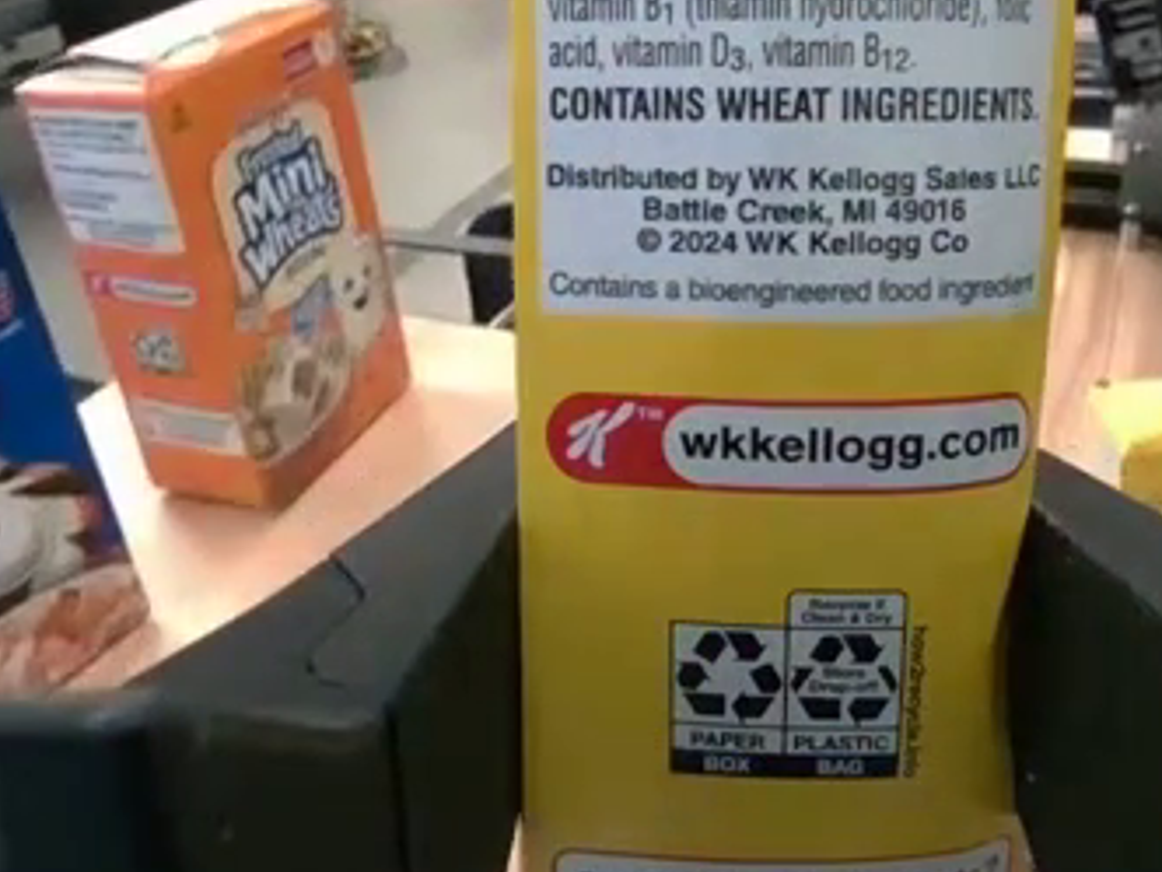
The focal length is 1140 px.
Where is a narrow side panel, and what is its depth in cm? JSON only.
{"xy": [799, 443], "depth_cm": 7.7}
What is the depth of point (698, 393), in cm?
7.7
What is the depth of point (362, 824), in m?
0.06
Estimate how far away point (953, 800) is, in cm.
8.2
